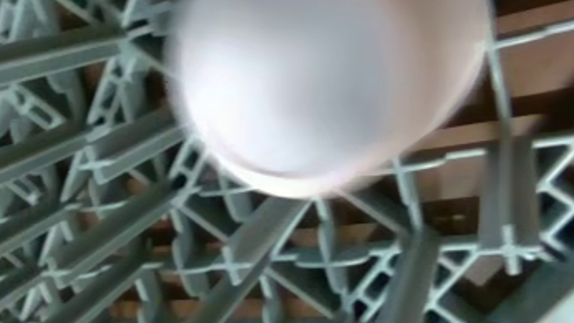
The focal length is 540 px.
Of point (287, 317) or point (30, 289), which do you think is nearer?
point (287, 317)

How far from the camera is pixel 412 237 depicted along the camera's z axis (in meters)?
0.215

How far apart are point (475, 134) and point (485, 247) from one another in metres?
0.080

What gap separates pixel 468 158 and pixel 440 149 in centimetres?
1.1

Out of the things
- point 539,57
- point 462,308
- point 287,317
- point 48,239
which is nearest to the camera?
point 539,57

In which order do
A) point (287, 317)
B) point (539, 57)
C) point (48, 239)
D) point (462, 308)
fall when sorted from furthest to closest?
point (48, 239)
point (287, 317)
point (462, 308)
point (539, 57)

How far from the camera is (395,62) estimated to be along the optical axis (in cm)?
10.5

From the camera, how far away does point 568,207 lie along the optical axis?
0.628 feet

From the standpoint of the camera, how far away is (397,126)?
112 mm

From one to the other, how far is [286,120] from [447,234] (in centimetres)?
12.3

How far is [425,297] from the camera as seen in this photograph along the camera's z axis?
0.179 meters

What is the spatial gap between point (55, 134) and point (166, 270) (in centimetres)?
8.7

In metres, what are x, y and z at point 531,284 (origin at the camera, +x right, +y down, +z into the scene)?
(0.093, 0.047, 0.210)

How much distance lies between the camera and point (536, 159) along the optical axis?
19.1 centimetres

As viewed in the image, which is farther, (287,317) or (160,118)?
(287,317)

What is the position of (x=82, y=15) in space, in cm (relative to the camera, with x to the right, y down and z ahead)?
(-9.2, -6.5, 23.8)

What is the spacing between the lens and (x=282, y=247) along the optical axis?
0.797 ft

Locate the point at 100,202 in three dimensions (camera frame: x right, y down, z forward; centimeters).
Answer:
(-9.2, 2.1, 26.1)

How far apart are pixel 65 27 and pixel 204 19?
16.0cm

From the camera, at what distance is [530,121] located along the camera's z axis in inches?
7.53

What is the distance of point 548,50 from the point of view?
0.599 feet

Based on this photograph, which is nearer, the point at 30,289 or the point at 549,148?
the point at 549,148

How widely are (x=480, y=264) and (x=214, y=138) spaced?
13.9cm
